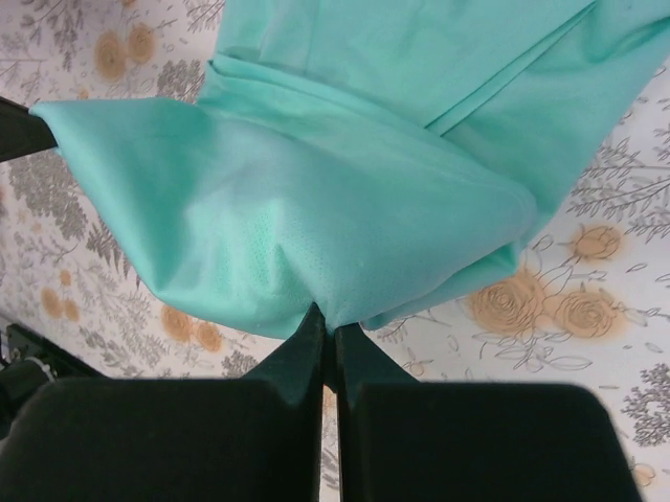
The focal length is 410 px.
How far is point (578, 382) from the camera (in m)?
0.23
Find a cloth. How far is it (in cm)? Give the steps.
Location: (459, 146)
Edge pixels: (71, 168), (582, 168)
Apparent size = 582 − 71 = 511 px
True size ≈ 24.9 cm
Depth = focal length × true size / apparent size = 410 × 24.9 / 511 = 20.0 cm
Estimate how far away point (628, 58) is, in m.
0.18
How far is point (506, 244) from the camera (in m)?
0.19
